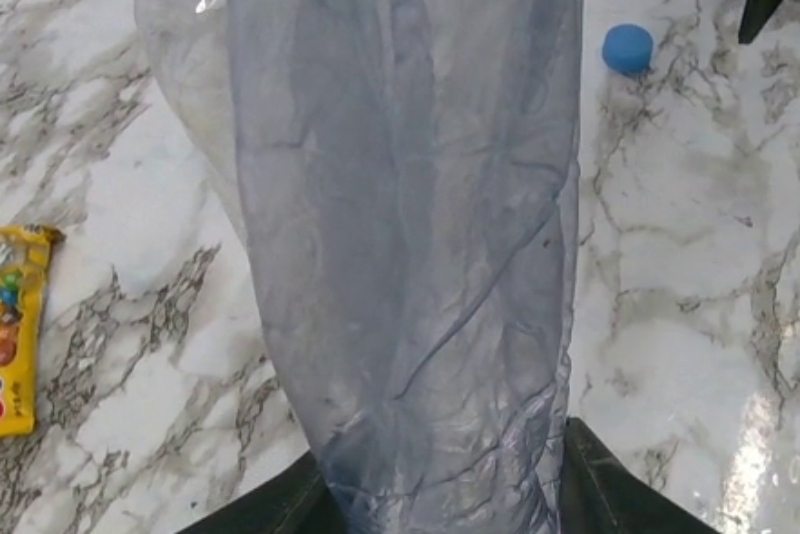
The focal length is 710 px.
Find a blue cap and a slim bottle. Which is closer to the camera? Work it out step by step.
Blue cap: pixel (626, 53), depth ≈ 45.5 cm
Slim bottle: pixel (178, 13), depth ≈ 23.9 cm
Depths: 23.9 < 45.5
Answer: slim bottle
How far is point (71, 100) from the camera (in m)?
0.442
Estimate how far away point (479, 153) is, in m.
0.088
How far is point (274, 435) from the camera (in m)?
0.349
